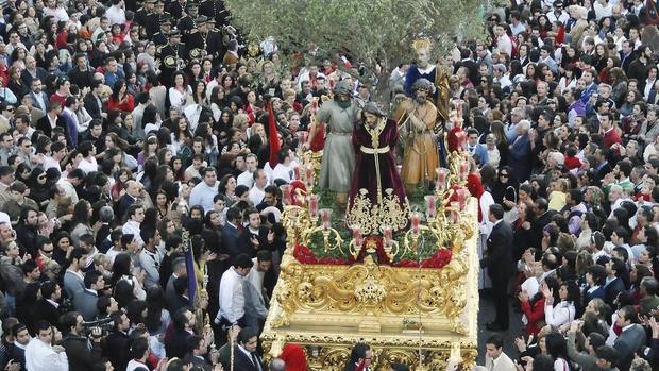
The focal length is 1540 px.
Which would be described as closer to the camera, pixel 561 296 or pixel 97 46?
pixel 561 296

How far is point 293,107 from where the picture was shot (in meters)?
24.7

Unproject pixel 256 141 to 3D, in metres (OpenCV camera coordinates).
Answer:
(-1.08, -0.65, 22.84)

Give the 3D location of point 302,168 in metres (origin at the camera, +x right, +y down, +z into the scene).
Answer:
(-0.34, -0.21, 19.09)

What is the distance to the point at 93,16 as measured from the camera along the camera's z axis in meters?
29.2

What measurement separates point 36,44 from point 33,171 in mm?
6344

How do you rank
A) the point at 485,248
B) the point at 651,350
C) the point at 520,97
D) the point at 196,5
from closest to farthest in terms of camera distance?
the point at 651,350, the point at 485,248, the point at 520,97, the point at 196,5

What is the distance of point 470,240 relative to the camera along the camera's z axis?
768 inches

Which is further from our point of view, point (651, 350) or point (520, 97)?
point (520, 97)

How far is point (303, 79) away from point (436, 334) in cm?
988

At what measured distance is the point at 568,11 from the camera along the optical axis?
31.1 meters

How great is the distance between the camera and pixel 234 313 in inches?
706

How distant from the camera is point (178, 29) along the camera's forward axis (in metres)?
29.1

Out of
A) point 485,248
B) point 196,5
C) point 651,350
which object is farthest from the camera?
point 196,5

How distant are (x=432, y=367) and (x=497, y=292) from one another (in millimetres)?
2600

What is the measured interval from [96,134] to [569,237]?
300 inches

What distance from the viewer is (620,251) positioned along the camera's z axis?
18312mm

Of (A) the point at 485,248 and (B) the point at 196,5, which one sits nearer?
(A) the point at 485,248

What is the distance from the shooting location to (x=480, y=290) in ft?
67.3

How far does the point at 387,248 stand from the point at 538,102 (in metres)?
8.86

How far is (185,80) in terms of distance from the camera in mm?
25578

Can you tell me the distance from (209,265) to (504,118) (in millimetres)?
7306

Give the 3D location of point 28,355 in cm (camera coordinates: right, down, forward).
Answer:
(-314, 177, 1608)
